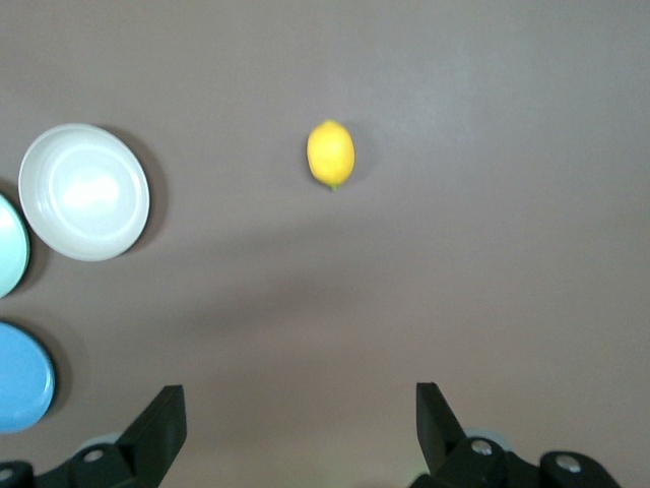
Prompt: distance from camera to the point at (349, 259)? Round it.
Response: 60 cm

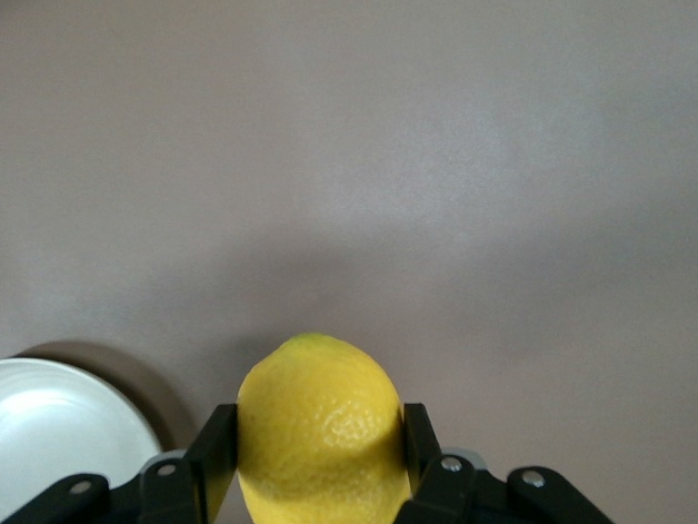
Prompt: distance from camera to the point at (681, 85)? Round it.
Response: 29 cm

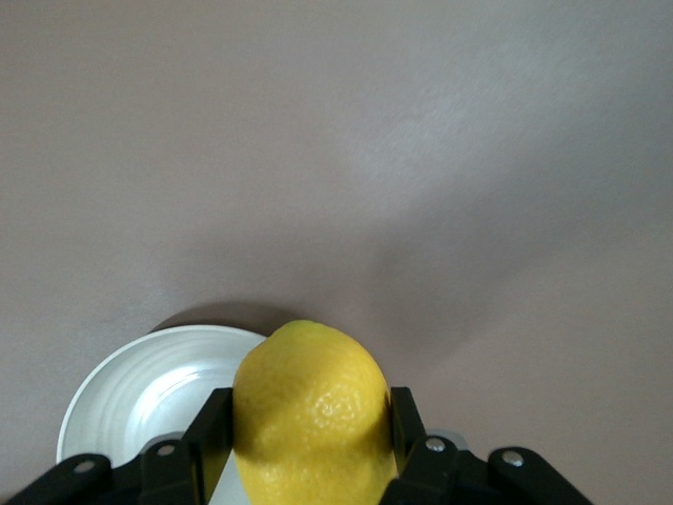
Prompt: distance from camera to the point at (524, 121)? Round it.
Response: 25 cm

